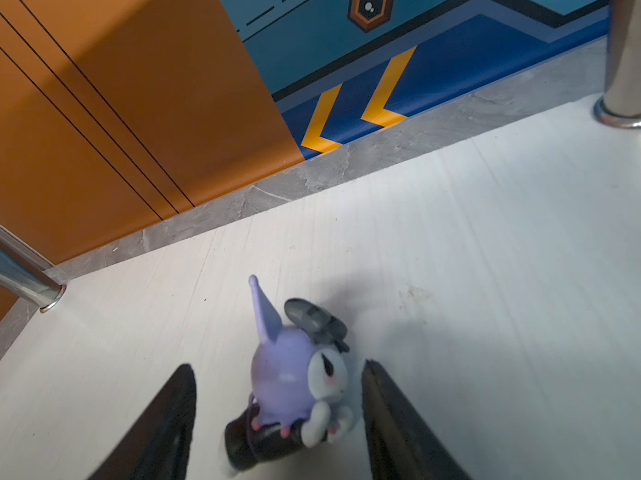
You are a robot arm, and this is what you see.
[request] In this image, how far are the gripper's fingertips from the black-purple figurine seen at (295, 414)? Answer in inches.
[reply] about 0.5 in
